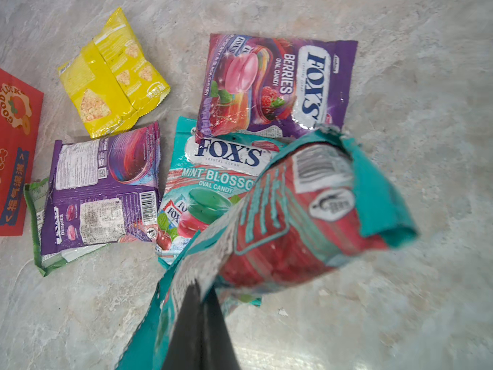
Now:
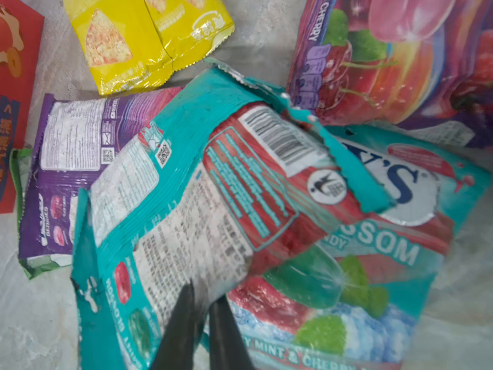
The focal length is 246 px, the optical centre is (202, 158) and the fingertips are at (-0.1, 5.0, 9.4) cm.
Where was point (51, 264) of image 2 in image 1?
[61, 261]
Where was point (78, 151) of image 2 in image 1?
[83, 173]
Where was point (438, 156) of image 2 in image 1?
[273, 143]
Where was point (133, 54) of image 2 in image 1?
[112, 111]
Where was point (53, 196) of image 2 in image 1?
[68, 205]
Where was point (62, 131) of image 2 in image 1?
[70, 162]
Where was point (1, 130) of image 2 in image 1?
[17, 171]
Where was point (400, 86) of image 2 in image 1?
[239, 112]
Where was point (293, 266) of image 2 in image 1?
[209, 207]
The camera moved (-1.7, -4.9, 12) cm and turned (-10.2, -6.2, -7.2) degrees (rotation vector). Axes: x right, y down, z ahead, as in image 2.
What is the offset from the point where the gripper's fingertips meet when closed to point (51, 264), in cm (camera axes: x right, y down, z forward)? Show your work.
In image 1: (61, 261)
Lens distortion: small
Corrected for the turn = (61, 261) rotated by (10.2, 6.2, 7.2) degrees = (92, 194)
Disparity in y = 194 - 264 = -70 px
Pixels from centre = 194 - 158 = 36 px
Depth = (focal length * move down - pixels from centre * move ahead) / disparity = (246 * (-4.9) - 36 * 12) / (-70) = (-1205.4 - 432) / (-70) = -1637.4 / (-70) = 23.4 cm
Right of the camera: about -14.3 cm
Down from the camera: about 9.4 cm
From the fingertips = (right, down, depth) - fingertips = (-14.3, 9.4, 23.4) - (-0.1, 5.0, 9.4) = (-14.2, 4.4, 14.0) cm
Is that point where the fingertips would close? no
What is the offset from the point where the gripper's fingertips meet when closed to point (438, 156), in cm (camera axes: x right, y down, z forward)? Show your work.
In image 1: (273, 143)
Lens distortion: small
Corrected for the turn = (273, 143) rotated by (10.2, 6.2, 7.2) degrees = (309, 108)
Disparity in x = 309 - 438 = -129 px
Pixels from centre = 309 - 202 = 107 px
Depth = (focal length * move right - pixels from centre * move ahead) / disparity = (246 * (-1.7) - 107 * 12) / (-129) = (-418.2 - 1284) / (-129) = -1702.2 / (-129) = 13.2 cm
Right of the camera = (x - centre x) * depth / focal length = (438 - 202) * 13.2 / 246 = 12.7 cm
Down from the camera = (y - centre y) * depth / focal length = (156 - 158) * 13.2 / 246 = -0.1 cm
From the fingertips = (right, down, depth) - fingertips = (12.7, -0.1, 13.2) - (-0.1, 5.0, 9.4) = (12.8, -5.1, 3.8) cm
Is that point where the fingertips would close? no
